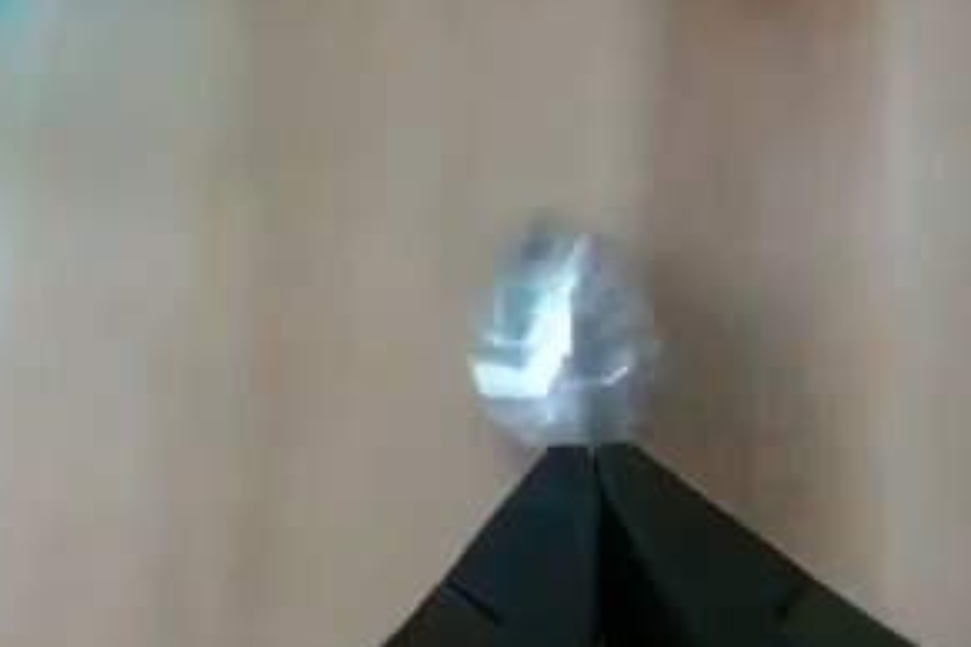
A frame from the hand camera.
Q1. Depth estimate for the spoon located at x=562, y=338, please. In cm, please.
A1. About 19.0 cm

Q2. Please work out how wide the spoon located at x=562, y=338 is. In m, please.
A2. About 0.033 m

